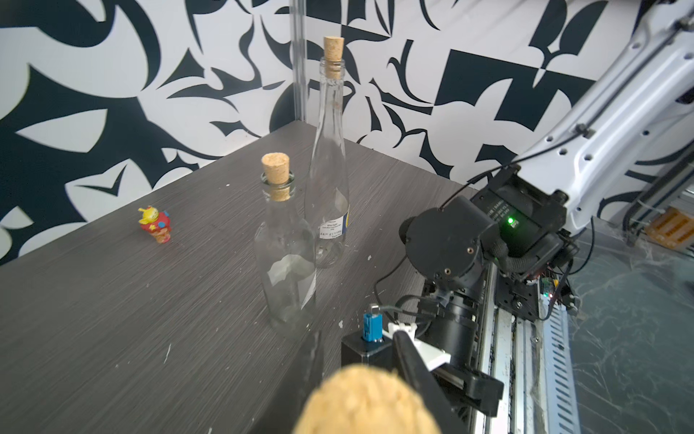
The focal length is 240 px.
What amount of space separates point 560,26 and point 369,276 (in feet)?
2.020

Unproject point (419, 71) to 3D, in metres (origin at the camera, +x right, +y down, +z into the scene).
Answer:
(0.182, -0.354, 0.672)

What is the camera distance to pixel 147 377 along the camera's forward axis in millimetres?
310

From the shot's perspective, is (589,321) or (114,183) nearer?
(589,321)

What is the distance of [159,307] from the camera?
0.374 m

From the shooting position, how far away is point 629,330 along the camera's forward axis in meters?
0.427

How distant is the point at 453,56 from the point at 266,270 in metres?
0.652

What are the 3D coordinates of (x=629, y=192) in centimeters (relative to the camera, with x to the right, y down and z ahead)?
(67.4, -3.4, 59.1)

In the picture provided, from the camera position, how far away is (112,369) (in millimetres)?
312

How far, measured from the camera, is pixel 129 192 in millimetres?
534

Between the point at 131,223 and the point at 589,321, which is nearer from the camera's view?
the point at 589,321

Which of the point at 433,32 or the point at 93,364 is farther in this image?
the point at 433,32

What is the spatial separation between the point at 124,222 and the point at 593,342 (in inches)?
34.57

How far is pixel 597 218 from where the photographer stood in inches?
25.58

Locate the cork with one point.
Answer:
(369,401)

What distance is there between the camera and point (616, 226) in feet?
2.073

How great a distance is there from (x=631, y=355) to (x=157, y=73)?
39.35 inches

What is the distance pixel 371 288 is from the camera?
0.437 meters
